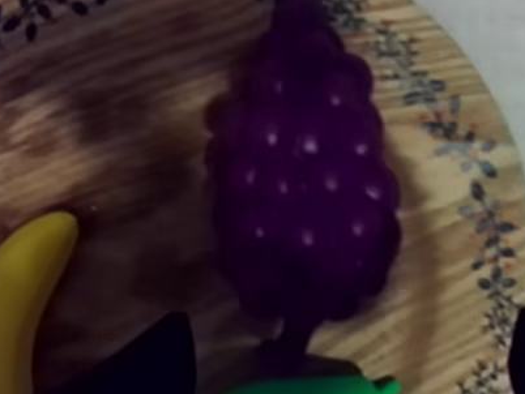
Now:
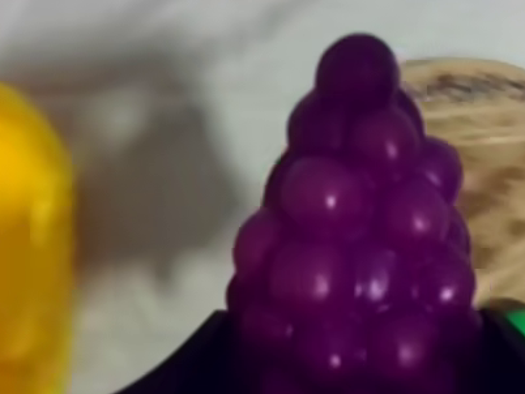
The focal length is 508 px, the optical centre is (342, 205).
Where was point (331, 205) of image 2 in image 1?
moved
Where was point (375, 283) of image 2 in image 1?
moved
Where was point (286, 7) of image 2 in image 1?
out of view
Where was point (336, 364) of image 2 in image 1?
moved
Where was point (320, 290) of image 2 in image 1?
moved
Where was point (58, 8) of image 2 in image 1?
out of view
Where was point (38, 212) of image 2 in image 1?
out of view
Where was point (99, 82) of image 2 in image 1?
out of view
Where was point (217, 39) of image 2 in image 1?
out of view
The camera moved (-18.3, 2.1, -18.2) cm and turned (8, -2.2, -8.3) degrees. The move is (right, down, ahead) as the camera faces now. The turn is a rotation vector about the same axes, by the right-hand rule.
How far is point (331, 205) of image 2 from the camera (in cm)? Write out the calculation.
In image 1: it moved, so can't triangulate
Depth by eye ≈ 10.3 cm
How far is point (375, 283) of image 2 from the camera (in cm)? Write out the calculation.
In image 1: it moved, so can't triangulate
Depth by eye ≈ 10.4 cm
